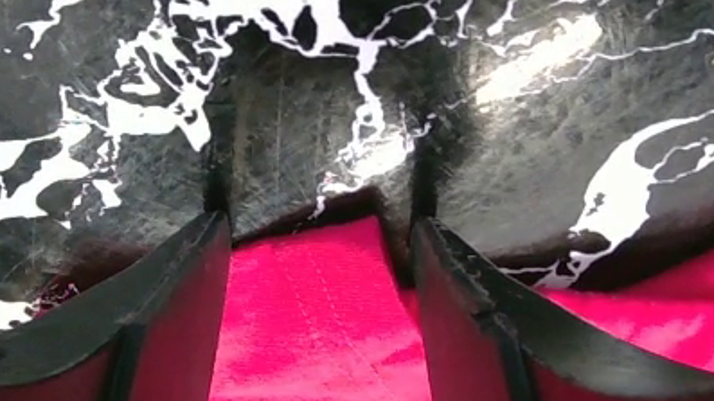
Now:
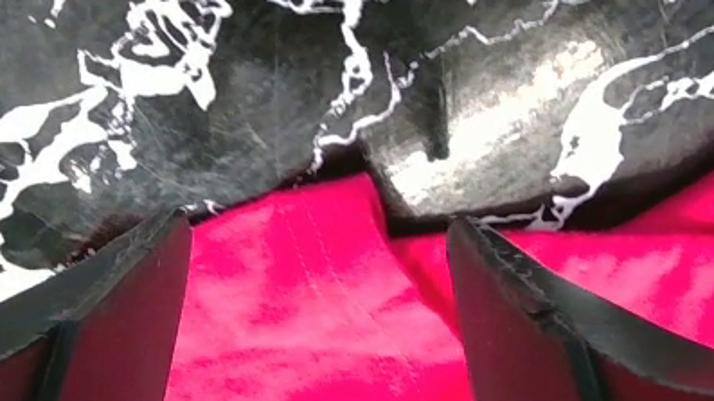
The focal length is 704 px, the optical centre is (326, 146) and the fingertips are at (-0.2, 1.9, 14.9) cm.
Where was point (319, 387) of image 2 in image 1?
out of view
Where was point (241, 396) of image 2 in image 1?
out of view
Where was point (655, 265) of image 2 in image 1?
[676, 331]
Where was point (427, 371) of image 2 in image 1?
out of view
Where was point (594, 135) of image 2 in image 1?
[620, 193]
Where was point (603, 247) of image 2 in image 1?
[622, 311]
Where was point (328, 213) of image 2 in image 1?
[333, 259]
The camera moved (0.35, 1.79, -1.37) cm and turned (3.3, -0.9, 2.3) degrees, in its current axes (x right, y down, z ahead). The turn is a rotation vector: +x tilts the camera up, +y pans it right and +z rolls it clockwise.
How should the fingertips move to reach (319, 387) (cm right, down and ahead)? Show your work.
Same point in image 1: out of view, so can't triangulate
Estimated depth ≈ 18.0 cm
Right of the camera = (x - centre x) * depth / focal length = (319 - 326) * 18.0 / 704 = -0.2 cm
Down from the camera = (y - centre y) * depth / focal length = (387 - 146) * 18.0 / 704 = 6.2 cm
From the fingertips = (right, down, depth) - fingertips = (-0.2, 6.2, 18.0) - (-0.2, 1.9, 14.9) = (0.0, 4.3, 3.1) cm
Between the fingers? no
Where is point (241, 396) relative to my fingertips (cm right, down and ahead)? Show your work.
Same point in image 1: out of view, so can't triangulate
Estimated depth ≈ 18.3 cm
Right of the camera = (x - centre x) * depth / focal length = (241 - 326) * 18.3 / 704 = -2.2 cm
Down from the camera = (y - centre y) * depth / focal length = (396 - 146) * 18.3 / 704 = 6.5 cm
From the fingertips = (right, down, depth) - fingertips = (-2.2, 6.5, 18.3) - (-0.2, 1.9, 14.9) = (-2.0, 4.6, 3.4) cm
Between the fingers? no
